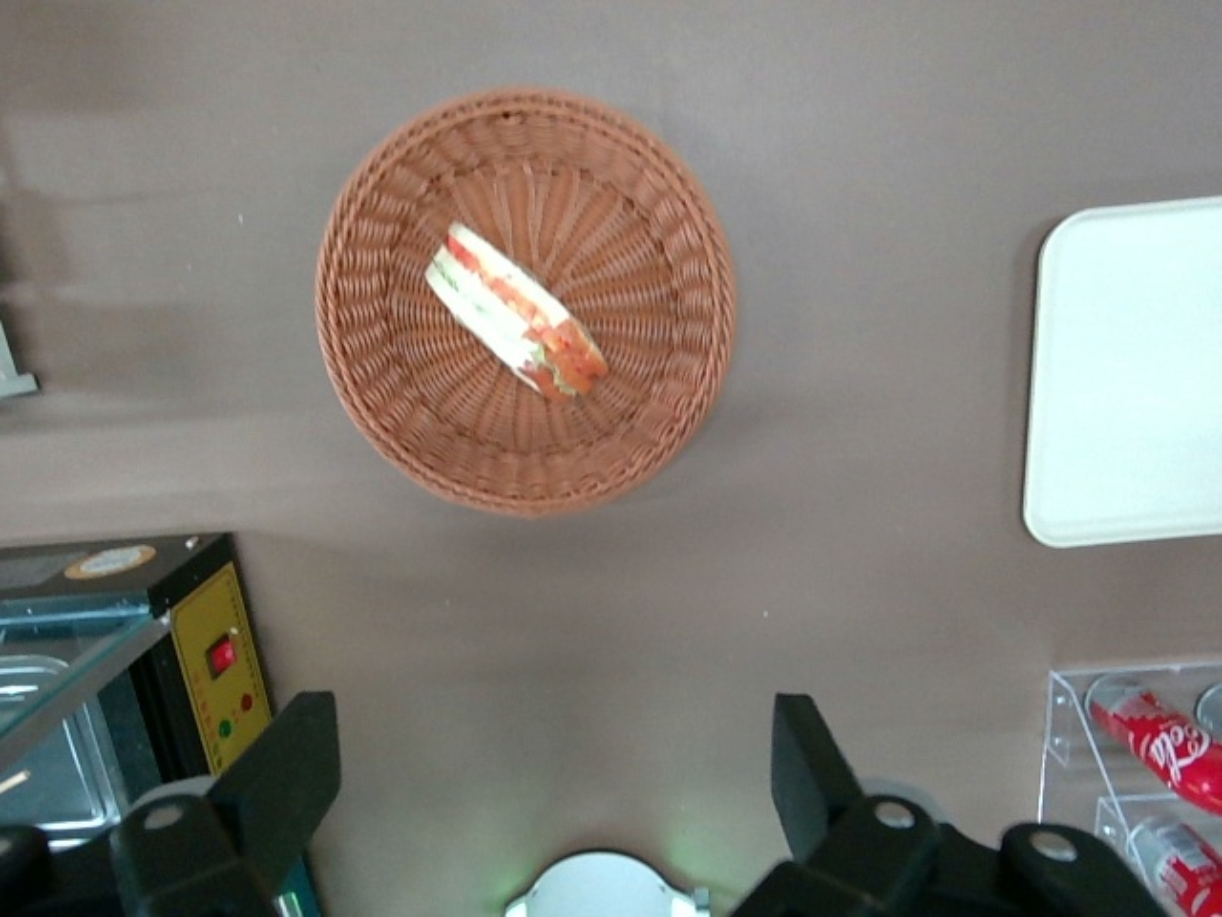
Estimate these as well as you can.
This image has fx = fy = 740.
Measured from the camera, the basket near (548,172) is fifty-three centimetres away.
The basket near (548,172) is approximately twenty-nine centimetres in width.
